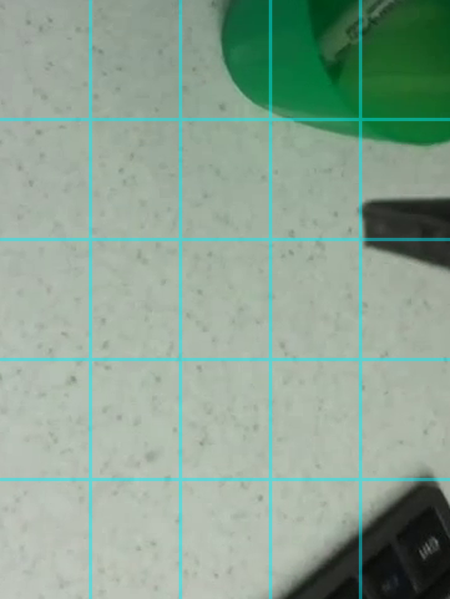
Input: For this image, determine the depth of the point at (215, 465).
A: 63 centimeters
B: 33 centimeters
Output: B
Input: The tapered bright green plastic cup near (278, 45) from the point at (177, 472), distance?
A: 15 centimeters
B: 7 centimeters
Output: A
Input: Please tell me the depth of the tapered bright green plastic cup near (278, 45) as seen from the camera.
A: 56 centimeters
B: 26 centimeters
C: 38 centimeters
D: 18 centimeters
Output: B
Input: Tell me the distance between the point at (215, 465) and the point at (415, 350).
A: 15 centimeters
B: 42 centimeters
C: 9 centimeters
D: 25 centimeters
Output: C
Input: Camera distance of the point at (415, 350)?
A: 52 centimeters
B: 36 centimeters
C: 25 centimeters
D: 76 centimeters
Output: B
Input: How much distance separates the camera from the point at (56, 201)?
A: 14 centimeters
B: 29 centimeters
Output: B
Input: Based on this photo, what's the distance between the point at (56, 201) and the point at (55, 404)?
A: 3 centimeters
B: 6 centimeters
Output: B
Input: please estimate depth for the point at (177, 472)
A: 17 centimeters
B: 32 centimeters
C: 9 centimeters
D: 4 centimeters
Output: B
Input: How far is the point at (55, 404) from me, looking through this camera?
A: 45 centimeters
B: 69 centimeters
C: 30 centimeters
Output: C
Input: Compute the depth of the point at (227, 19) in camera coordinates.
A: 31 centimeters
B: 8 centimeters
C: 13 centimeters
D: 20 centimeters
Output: A
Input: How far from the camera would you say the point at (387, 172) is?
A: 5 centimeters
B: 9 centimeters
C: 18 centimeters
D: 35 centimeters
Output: D
